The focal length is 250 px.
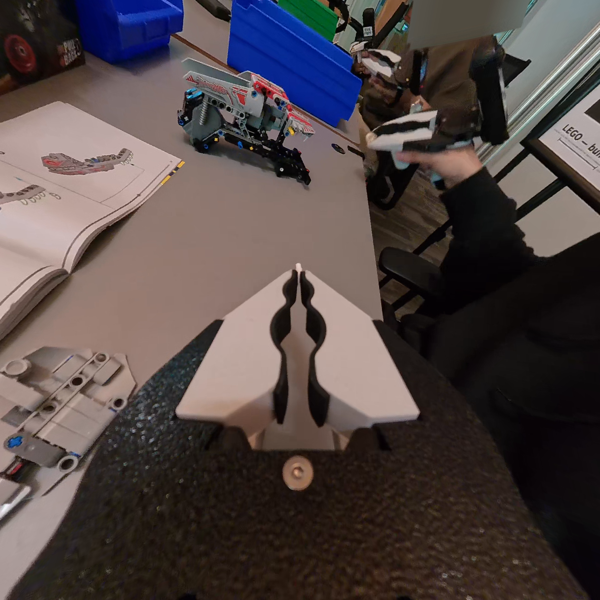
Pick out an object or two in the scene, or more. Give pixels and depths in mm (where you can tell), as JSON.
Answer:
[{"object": "lego model", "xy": [243, 123], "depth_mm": 326}, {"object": "tiny white pin", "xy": [298, 267]}]

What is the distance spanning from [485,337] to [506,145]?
3.903 m

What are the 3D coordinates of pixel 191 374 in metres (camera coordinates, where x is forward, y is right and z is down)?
(0.075, -0.032, 0.022)

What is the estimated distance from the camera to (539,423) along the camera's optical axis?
20.1cm

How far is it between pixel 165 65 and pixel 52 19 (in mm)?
183

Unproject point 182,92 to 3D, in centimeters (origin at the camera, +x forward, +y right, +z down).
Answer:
(39.0, -18.2, -32.3)

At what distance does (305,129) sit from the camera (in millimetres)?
334

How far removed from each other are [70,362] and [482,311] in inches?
14.55

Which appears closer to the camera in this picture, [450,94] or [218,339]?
[218,339]

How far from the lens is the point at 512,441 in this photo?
20.9 cm

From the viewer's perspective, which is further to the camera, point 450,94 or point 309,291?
point 450,94

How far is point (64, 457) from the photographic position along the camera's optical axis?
0.124 m

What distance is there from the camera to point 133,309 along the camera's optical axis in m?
0.187

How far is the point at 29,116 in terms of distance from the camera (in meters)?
0.239

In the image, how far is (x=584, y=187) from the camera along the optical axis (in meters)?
0.510

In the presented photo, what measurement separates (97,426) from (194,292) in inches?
4.34

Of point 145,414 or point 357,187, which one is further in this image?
point 357,187

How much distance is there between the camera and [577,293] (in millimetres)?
225
